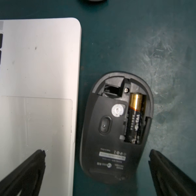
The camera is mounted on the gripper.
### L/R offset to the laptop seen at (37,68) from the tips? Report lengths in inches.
2.7 in to the left

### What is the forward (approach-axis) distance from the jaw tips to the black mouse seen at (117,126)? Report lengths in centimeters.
About 0.8 cm

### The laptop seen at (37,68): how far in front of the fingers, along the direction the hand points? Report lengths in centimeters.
About 6.2 cm

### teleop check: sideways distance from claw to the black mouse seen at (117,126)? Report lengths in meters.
0.017 m to the right

